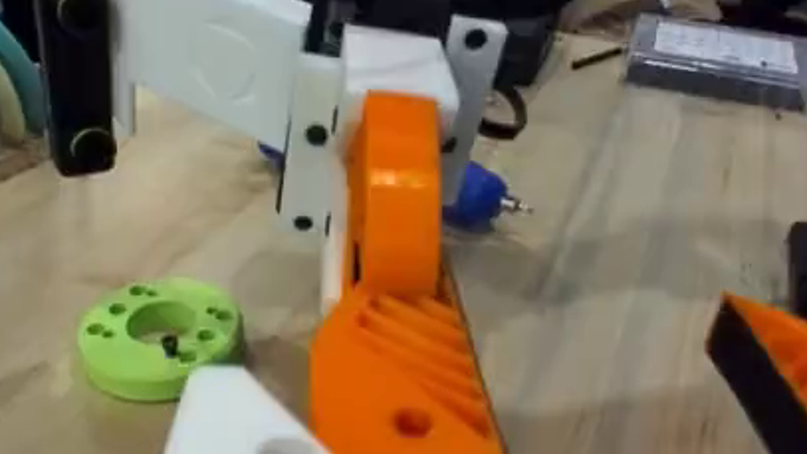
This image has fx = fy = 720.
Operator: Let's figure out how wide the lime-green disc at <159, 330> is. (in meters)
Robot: 0.085
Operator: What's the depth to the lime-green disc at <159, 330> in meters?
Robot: 0.425
